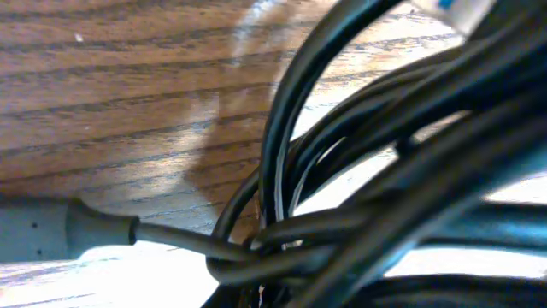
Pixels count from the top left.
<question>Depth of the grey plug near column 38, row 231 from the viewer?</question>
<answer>6.7 centimetres</answer>
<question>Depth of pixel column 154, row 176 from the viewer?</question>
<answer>7.3 centimetres</answer>
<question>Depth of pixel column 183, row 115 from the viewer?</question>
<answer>6.8 centimetres</answer>
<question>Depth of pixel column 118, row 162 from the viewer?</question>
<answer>6.8 centimetres</answer>
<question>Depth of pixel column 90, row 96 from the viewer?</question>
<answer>6.0 centimetres</answer>
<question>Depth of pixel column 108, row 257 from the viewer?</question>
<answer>8.0 centimetres</answer>
